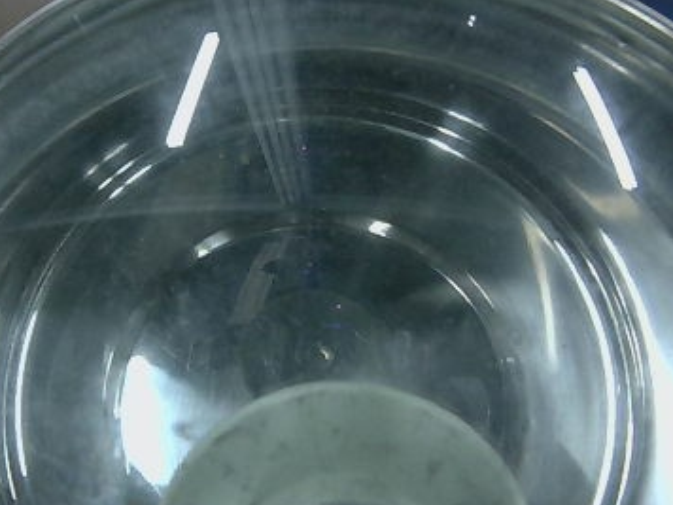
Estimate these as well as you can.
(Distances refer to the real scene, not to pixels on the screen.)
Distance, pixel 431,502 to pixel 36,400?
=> 142 mm.
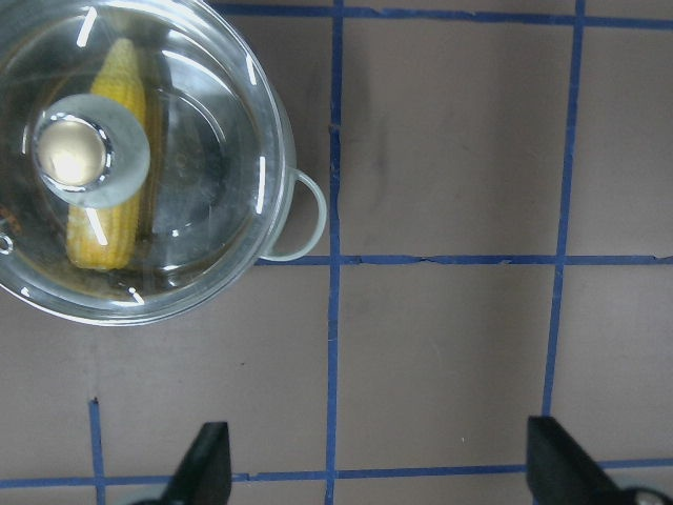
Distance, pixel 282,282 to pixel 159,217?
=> 135 mm.
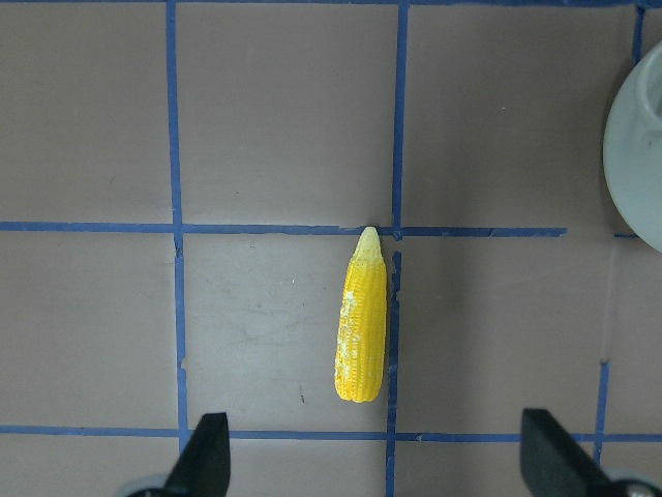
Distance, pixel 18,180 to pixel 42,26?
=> 162 mm.
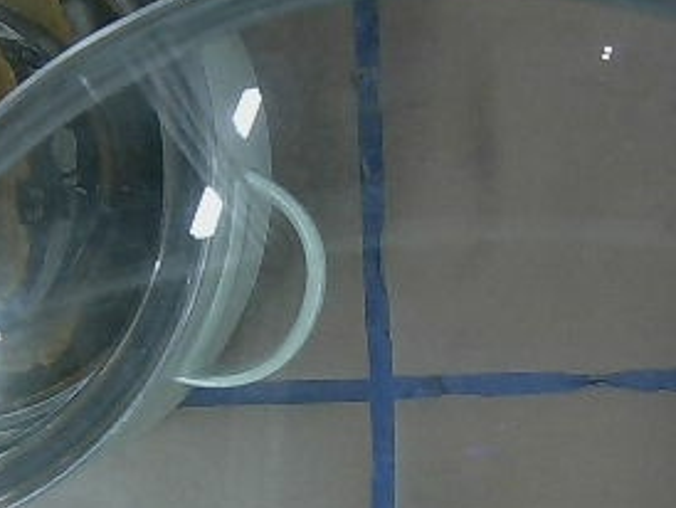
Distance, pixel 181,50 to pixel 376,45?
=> 263 mm.
